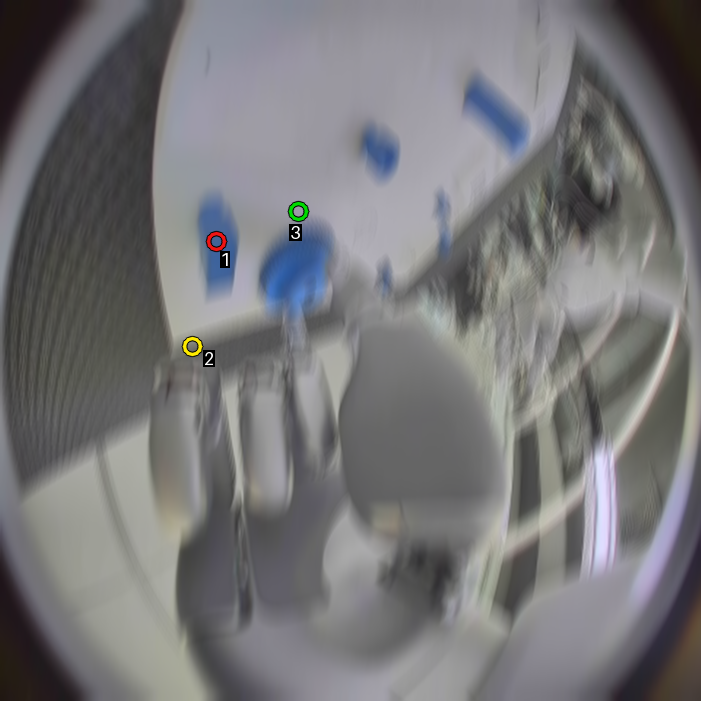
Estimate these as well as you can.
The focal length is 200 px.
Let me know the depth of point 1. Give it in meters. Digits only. 0.056
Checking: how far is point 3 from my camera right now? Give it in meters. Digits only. 0.097
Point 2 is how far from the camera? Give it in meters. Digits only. 0.132
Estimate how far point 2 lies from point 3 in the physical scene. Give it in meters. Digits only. 0.120
